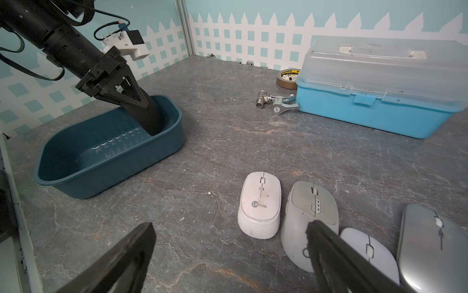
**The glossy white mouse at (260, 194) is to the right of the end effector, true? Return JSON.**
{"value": true}

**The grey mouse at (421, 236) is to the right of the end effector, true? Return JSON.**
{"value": true}

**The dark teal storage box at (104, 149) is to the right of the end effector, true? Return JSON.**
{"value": false}

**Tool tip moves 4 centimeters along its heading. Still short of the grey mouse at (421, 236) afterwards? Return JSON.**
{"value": true}

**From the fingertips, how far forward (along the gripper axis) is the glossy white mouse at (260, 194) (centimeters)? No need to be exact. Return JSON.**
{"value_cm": 12}

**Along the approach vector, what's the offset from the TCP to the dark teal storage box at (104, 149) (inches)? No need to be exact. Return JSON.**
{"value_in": 11}

